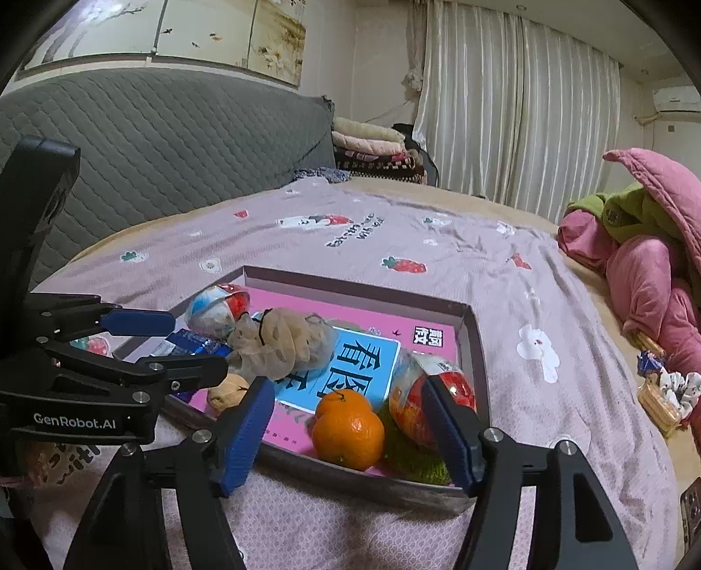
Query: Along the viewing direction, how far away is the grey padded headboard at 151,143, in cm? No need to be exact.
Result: It's 61 cm away.
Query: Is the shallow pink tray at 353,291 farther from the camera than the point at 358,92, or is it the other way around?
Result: The point at 358,92 lies farther out.
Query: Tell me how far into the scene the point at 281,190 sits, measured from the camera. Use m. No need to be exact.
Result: It's 0.93 m away.
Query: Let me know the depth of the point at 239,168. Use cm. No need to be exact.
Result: Maybe 101 cm.
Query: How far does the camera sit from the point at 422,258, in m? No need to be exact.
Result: The point at 422,258 sits about 0.50 m away.
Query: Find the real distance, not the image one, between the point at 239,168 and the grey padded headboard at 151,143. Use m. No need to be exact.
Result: That's roughly 0.43 m.
